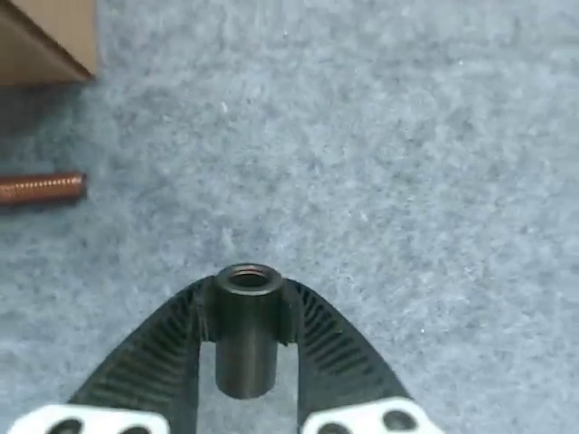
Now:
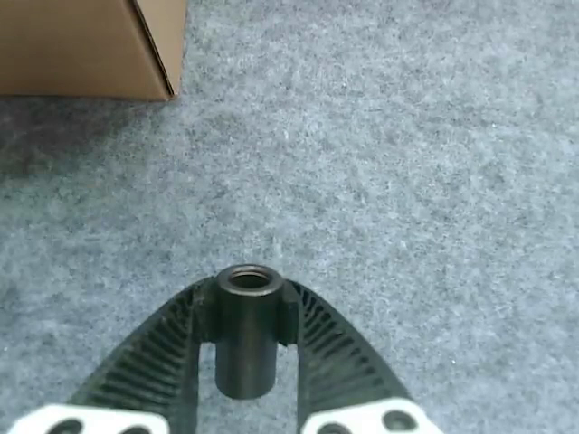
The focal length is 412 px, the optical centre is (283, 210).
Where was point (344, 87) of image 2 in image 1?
[286, 36]
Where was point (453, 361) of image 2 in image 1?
[422, 329]
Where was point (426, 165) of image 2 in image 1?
[385, 122]
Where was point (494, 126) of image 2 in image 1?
[461, 63]
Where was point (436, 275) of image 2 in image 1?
[401, 244]
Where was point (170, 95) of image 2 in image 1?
[86, 74]
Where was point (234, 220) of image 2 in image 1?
[180, 211]
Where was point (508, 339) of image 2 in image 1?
[479, 301]
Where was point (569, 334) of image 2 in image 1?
[542, 288]
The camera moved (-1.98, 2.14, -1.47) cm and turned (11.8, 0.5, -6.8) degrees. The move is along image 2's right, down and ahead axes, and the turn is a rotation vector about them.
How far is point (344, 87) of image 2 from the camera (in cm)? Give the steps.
Match in image 1: (286, 36)
Lens distortion: small
Corrected for the turn = (286, 36) rotated by (-11.8, -0.5, 6.8) degrees = (297, 130)
Parallax in x = 297 − 344 = -47 px
Pixels from centre = 297 − 283 = 14 px
Depth = (focal length × move right − pixels from centre × move ahead) ÷ parallax = (412 × (-1.98) − 14 × (-1.47)) ÷ (-47) = (-815.76 − (-20.58)) ÷ (-47) = -795.18 ÷ (-47) = 16.9 cm
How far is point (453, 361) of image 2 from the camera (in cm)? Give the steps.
Match in image 1: (422, 329)
Lens distortion: small
Corrected for the turn = (422, 329) rotated by (-11.8, -0.5, 6.8) degrees = (409, 445)
Parallax in y = 445 − 361 = 84 px
Pixels from centre = 445 − 210 = 235 px
Depth = (focal length × move down − pixels from centre × move ahead) ÷ parallax = (412 × 2.14 − 235 × (-1.47)) ÷ 84 = (881.68 − (-345.45)) ÷ 84 = 1227.13 ÷ 84 = 14.6 cm
